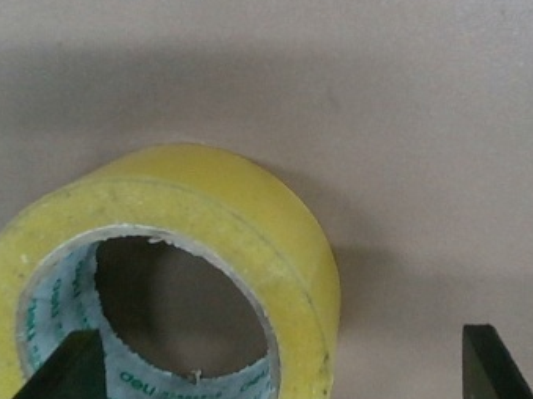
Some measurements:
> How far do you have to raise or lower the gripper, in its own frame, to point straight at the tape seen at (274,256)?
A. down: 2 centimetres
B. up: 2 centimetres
B
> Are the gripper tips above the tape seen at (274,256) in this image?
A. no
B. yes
A
